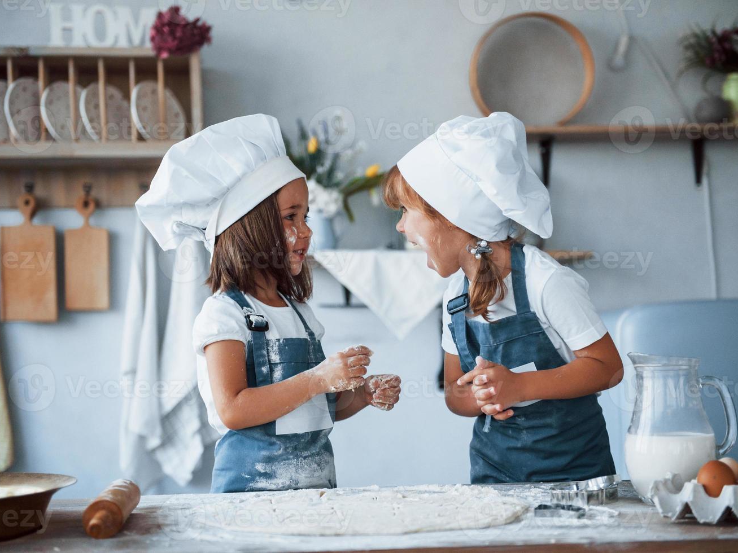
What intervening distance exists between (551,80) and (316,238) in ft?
2.75

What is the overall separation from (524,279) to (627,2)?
1.42m

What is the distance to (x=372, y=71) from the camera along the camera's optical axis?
2047 millimetres

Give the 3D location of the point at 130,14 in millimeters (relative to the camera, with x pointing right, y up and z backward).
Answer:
(-655, 720, -1958)

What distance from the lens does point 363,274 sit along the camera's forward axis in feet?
6.04

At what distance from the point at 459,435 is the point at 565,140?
0.90m

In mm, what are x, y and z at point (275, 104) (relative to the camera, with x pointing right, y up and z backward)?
(-263, 485, -2012)

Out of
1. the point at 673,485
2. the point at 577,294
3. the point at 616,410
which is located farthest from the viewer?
the point at 616,410

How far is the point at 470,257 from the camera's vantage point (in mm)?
1131

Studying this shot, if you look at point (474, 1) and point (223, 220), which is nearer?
point (223, 220)

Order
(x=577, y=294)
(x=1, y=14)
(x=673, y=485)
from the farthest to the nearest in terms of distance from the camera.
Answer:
1. (x=1, y=14)
2. (x=577, y=294)
3. (x=673, y=485)

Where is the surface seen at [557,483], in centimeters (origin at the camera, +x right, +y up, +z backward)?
(23, -25, -86)

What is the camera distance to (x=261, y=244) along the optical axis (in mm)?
1083

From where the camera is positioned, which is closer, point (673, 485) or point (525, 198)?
point (673, 485)

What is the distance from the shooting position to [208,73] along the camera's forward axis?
1987 mm

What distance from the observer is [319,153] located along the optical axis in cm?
190

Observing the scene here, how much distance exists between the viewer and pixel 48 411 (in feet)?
6.36

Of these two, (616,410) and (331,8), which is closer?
(616,410)

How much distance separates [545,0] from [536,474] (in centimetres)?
155

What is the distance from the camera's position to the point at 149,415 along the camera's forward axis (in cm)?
182

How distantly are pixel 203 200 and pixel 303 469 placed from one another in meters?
0.42

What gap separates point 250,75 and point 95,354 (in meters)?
0.89

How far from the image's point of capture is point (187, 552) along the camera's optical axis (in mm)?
603
